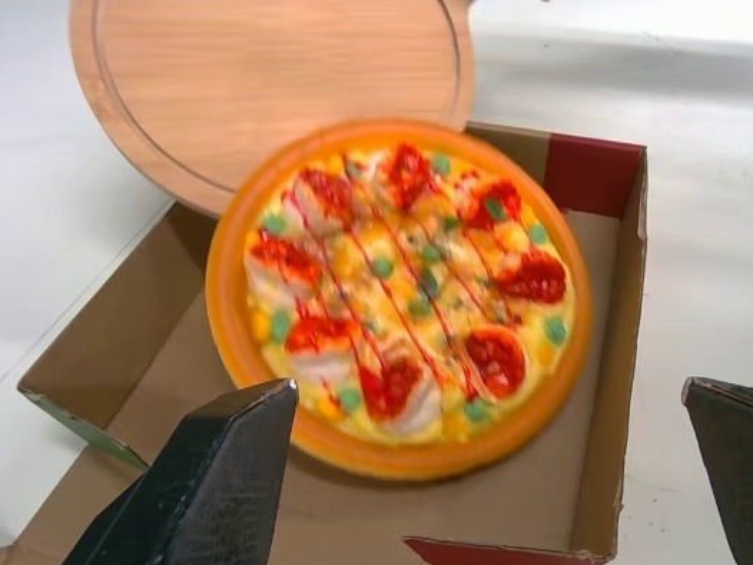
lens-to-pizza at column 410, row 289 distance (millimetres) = 250
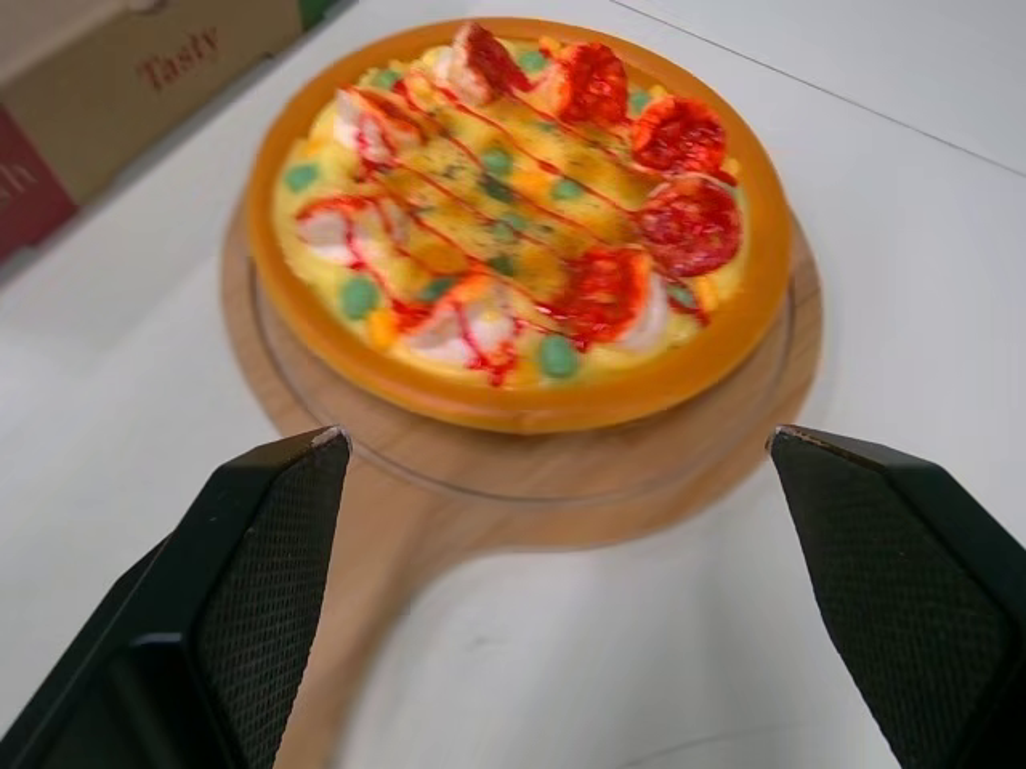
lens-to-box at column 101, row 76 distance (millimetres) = 209
